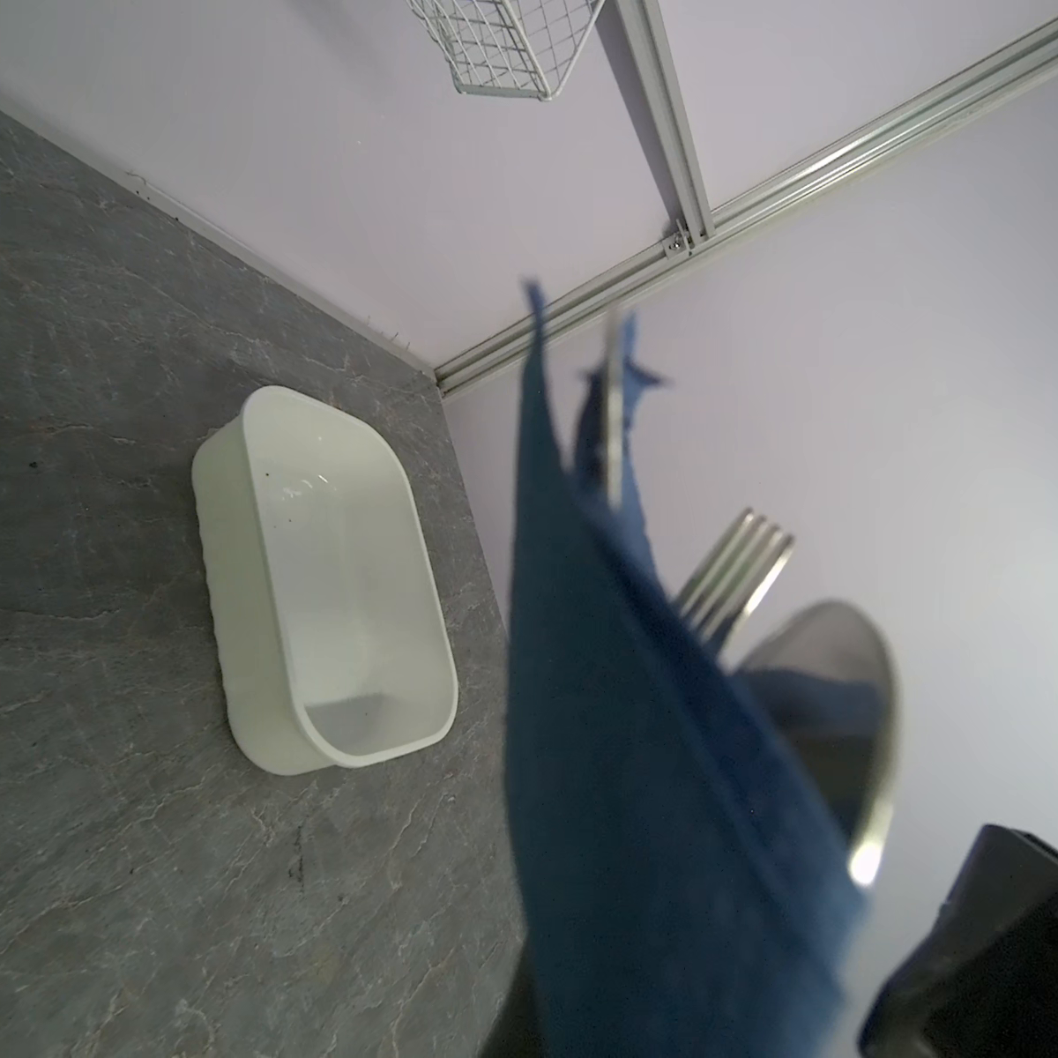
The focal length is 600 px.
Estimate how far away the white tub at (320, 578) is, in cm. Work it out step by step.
Actual span ≈ 16.5 cm
Opposite edges: (209, 592), (427, 559)
Span in pixels = √((427 − 209)² + (592 − 559)²) = 220 px
Depth = focal length × actual span ÷ span in pixels = 600 × 16.5 ÷ 220 = 45.0 cm
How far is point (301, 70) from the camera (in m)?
0.442
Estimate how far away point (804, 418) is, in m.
0.721
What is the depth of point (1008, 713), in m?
0.638
